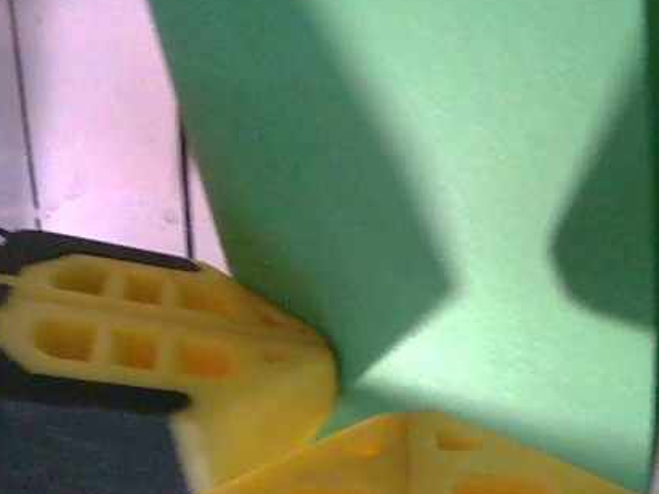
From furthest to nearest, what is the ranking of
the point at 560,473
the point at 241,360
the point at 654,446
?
the point at 241,360 → the point at 654,446 → the point at 560,473

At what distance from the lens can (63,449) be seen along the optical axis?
4.14 inches

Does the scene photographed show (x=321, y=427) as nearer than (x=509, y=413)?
No

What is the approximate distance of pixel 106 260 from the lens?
14.0 centimetres

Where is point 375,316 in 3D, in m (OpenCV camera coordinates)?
(0.009, 0.013, 0.120)

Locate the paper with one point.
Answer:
[488, 111]

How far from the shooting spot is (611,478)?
96mm

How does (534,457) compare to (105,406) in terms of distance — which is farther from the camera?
(105,406)

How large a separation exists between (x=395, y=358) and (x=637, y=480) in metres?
0.046

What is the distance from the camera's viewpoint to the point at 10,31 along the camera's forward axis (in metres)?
0.225

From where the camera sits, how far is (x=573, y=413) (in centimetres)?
9.7

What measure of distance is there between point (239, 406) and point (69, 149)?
0.133m

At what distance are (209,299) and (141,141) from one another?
0.061m

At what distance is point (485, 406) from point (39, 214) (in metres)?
0.191

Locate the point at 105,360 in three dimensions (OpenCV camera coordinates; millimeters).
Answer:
(-38, 19, 113)

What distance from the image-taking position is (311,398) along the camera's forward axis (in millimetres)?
131

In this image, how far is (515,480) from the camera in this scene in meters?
0.070

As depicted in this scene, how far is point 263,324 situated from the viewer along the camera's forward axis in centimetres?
13.4
